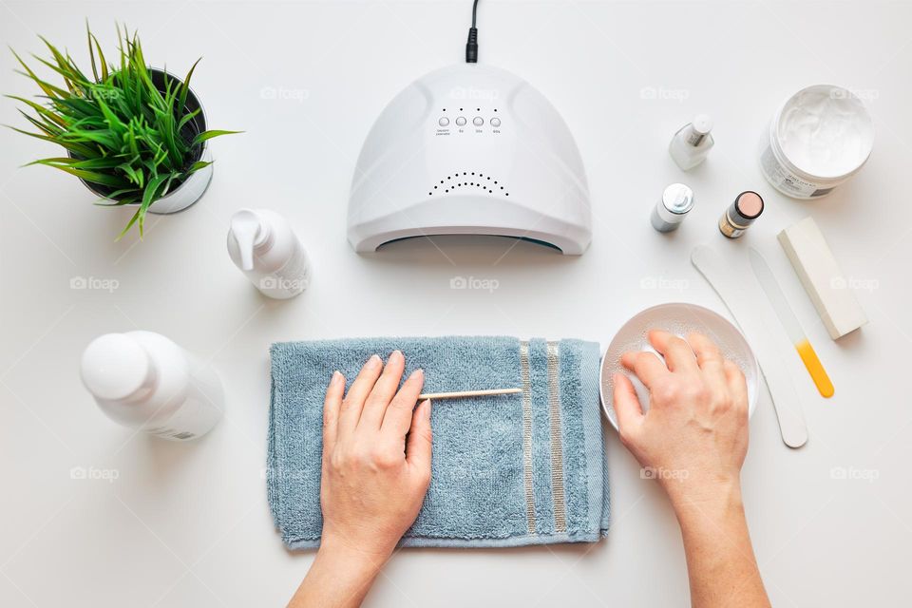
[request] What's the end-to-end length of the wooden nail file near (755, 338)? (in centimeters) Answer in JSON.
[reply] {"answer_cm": 18.7}
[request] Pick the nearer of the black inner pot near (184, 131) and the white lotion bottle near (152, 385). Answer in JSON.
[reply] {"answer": "white lotion bottle"}
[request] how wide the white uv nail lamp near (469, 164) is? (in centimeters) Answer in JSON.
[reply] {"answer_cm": 18.0}
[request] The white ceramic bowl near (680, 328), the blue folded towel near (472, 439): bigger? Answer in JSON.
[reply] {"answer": "blue folded towel"}
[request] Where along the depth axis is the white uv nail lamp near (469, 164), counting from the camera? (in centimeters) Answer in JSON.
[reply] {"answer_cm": 57.2}
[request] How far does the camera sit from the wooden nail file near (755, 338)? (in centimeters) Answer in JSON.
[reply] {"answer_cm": 62.4}
